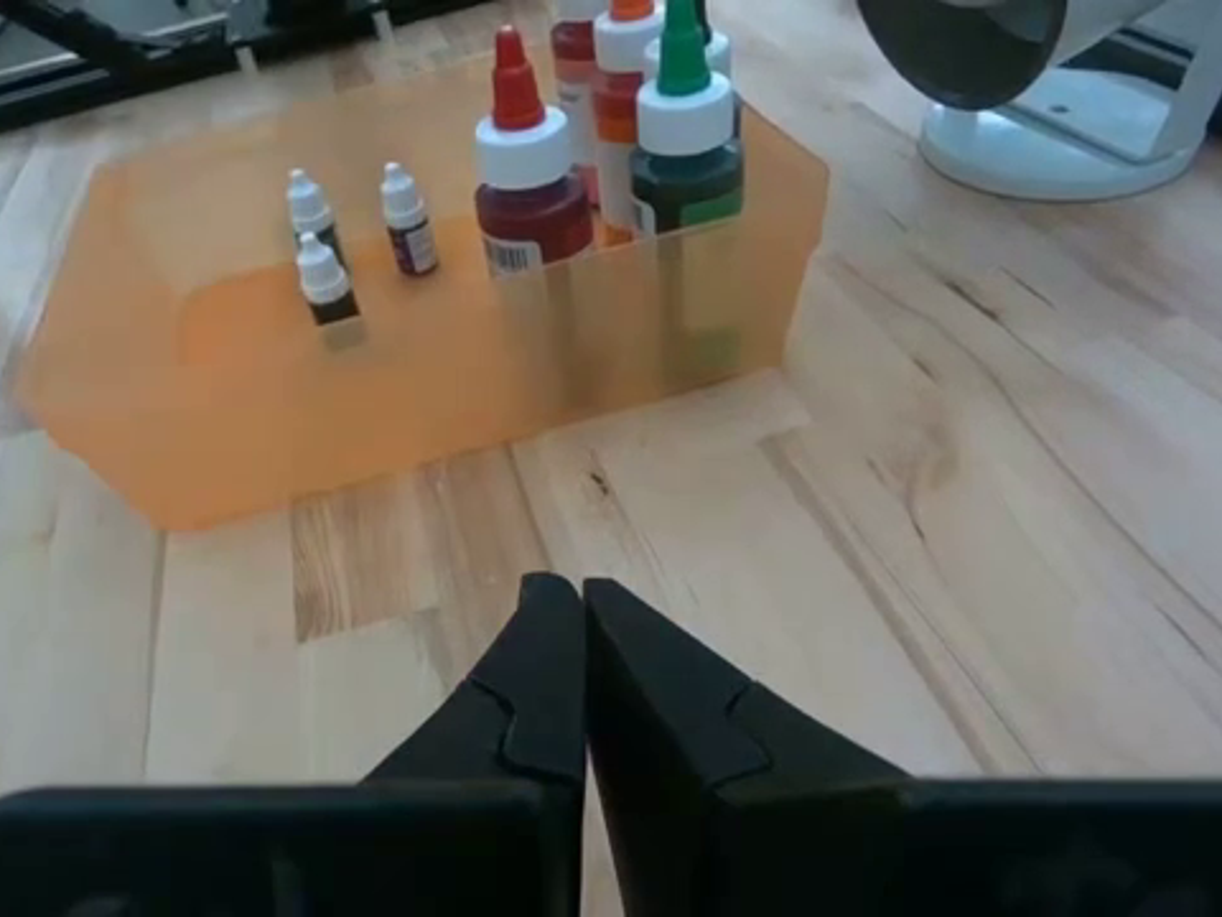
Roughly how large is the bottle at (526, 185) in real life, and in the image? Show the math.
Actual size ≈ 5.7 cm
Edge pixels: (495, 58), (546, 263)
Size in pixels = √((546 - 495)² + (263 - 58)²) = 211 px
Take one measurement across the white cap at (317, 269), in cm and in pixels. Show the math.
Actual size ≈ 2.7 cm
Edge pixels: (300, 234), (332, 298)
Size in pixels = √((332 - 300)² + (298 - 234)²) = 72 px
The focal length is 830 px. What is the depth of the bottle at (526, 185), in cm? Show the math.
Depth = focal length × actual size / size in pixels = 830 × 5.7 / 211 = 22.4 cm
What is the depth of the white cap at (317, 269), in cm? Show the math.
Depth = focal length × actual size / size in pixels = 830 × 2.7 / 72 = 31.1 cm
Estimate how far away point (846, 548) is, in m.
0.232
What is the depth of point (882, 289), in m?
0.310
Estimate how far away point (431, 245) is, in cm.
36.8
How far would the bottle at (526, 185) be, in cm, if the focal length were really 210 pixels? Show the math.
Depth = focal length × actual size / size in pixels = 210 × 5.7 / 211 = 5.7 cm
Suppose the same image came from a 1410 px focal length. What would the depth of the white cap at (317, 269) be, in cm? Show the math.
Depth = focal length × actual size / size in pixels = 1410 × 2.7 / 72 = 52.9 cm
